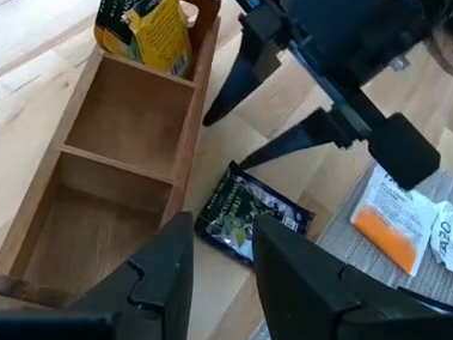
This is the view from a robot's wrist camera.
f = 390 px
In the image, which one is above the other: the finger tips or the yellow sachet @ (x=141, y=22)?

The yellow sachet @ (x=141, y=22) appears above the finger tips in the image.

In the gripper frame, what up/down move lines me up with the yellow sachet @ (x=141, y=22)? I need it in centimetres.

Move 5.8 centimetres up.

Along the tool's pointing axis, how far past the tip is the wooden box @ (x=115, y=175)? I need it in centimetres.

10.9 centimetres forward.

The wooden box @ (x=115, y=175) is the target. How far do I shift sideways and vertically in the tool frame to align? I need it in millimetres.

Move the gripper 56 millimetres left and 25 millimetres down.

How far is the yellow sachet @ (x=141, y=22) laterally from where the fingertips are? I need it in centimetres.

From here, 4.6 centimetres left.

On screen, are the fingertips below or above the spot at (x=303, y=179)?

In the picture, the fingertips are below the spot at (x=303, y=179).

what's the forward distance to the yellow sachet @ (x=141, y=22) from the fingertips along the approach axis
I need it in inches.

About 6.9 inches.

